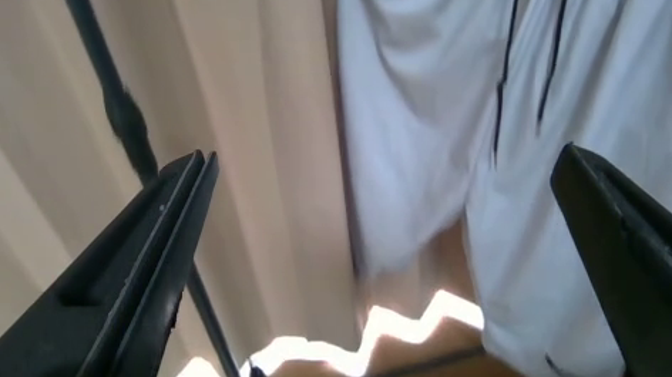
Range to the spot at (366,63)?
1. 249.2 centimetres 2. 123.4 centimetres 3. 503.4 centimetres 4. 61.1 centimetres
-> 4
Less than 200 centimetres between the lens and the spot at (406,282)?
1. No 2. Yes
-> 2
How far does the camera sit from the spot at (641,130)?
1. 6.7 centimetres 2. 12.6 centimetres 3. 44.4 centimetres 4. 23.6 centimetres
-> 3
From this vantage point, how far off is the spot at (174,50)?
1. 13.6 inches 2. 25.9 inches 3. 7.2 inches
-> 2
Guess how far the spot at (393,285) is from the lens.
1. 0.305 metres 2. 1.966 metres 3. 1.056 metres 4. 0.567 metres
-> 3
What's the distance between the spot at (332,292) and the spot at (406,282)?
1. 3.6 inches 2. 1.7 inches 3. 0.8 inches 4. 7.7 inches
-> 4
